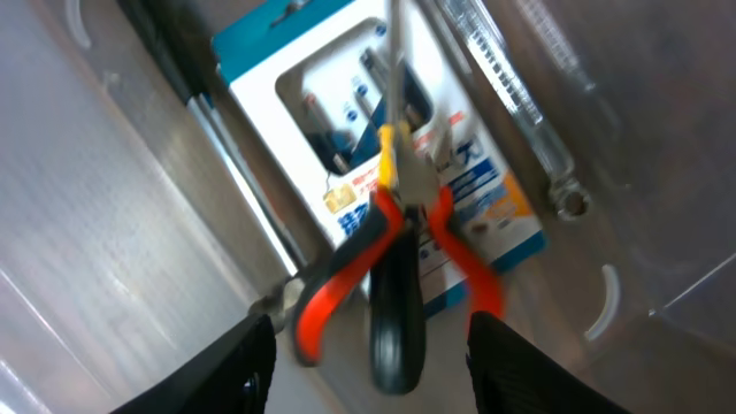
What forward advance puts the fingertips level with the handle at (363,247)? 3.3 cm
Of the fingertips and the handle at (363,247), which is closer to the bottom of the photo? the fingertips
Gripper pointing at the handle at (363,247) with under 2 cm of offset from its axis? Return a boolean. true
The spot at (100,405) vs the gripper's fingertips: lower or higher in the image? lower
